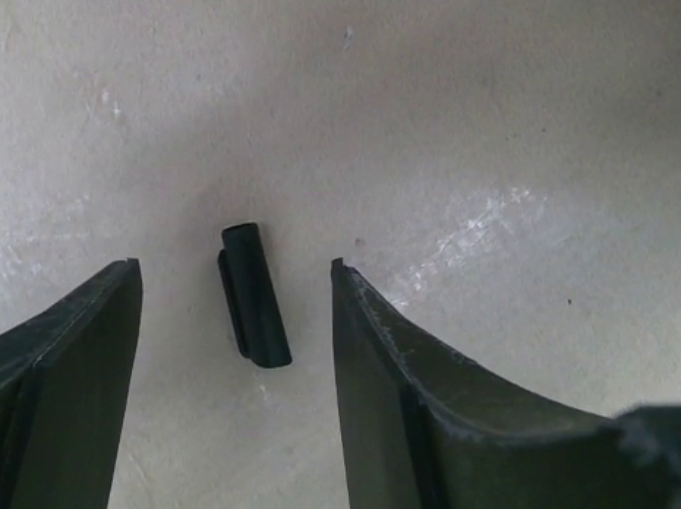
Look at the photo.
does the point seen at (254, 293) fall within 8 centimeters of gripper tips
(yes/no)
yes

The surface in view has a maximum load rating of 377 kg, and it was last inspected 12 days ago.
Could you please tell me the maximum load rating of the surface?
377 kg

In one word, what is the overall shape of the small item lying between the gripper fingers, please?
Cylindrical

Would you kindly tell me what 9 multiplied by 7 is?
It is 63.

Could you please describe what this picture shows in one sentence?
A small black object with a rounded body and a narrow strip along one side lies on a scuffed, light greyish-beige surface, between two dark gripper fingers.

